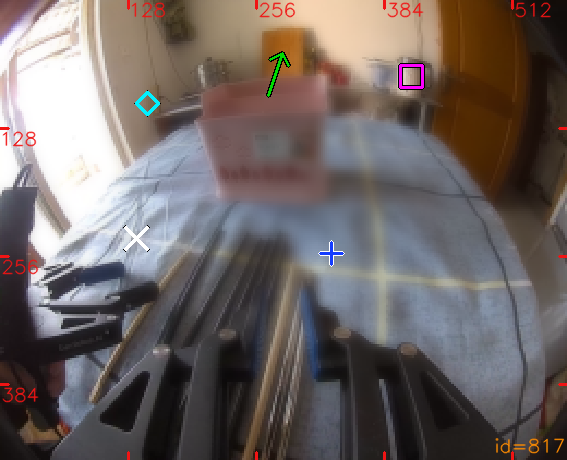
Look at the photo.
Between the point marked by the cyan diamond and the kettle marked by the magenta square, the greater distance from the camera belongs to the point marked by the cyan diamond.
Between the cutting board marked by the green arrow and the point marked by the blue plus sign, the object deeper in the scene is the cutting board marked by the green arrow.
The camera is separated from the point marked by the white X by 24 cm.
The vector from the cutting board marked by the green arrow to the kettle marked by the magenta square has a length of 87 cm.
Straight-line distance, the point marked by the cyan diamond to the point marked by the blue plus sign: 163 cm.
